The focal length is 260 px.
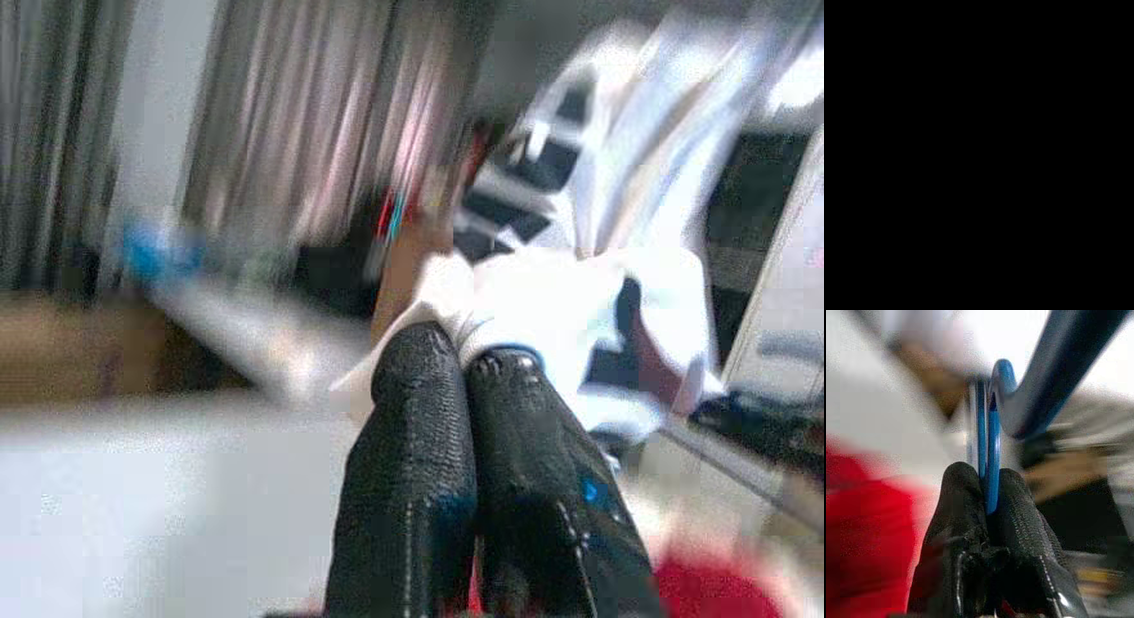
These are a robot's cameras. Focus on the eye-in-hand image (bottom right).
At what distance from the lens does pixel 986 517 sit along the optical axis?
0.231 ft

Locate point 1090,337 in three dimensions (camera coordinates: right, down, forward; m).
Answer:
(0.018, -0.021, 0.044)

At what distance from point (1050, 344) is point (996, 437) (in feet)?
0.10

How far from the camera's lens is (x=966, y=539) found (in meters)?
0.06

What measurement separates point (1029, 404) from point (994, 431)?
0.67 inches

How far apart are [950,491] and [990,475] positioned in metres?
0.01

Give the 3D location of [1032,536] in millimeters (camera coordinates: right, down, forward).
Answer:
(12, 17, 61)

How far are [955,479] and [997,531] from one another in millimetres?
20

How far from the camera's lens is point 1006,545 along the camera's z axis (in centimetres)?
6.2

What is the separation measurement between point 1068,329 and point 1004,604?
0.06 metres

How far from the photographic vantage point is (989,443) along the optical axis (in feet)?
0.23

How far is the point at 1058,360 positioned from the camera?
0.153 feet

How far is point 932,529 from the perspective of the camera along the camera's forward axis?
64 millimetres

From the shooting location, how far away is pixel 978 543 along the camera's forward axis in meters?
0.06

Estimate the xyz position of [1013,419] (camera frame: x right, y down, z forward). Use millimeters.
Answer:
(8, -10, 61)

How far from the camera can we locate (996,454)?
7.1 centimetres

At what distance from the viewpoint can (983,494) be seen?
0.243 ft
